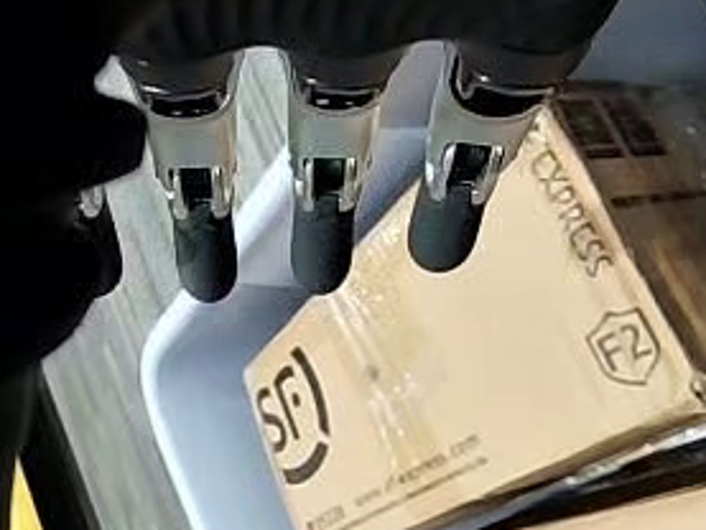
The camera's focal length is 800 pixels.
camera depth of the spot at pixel (x=396, y=401):
0.388 m
the spot at pixel (x=561, y=335) depth (from camera):
0.314 m
the spot at pixel (x=21, y=419) or the spot at pixel (x=432, y=202) farther away:
The spot at pixel (x=432, y=202)
direct distance the spot at pixel (x=432, y=202)–the spot at pixel (x=579, y=421):
0.177 m
